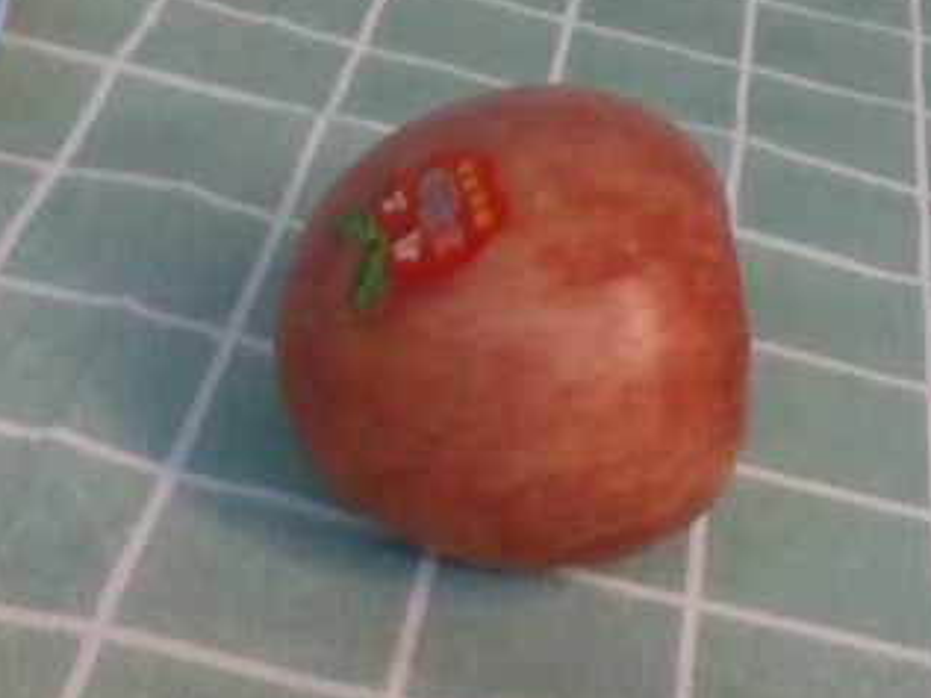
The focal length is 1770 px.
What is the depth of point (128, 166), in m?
0.40
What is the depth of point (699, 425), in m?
0.30
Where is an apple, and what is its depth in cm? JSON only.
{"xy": [514, 337], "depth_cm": 28.9}
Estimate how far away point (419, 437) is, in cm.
29.8
